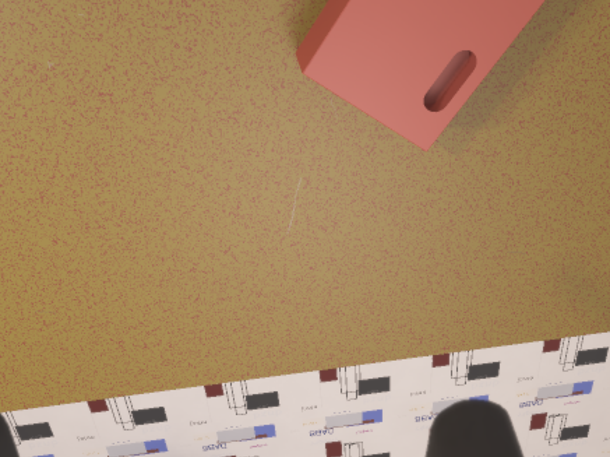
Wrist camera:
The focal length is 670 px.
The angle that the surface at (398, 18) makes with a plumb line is 90 deg.
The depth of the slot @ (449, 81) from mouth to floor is 12 mm.
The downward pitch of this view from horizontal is 59 deg.
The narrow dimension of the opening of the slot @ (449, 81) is 14 mm.
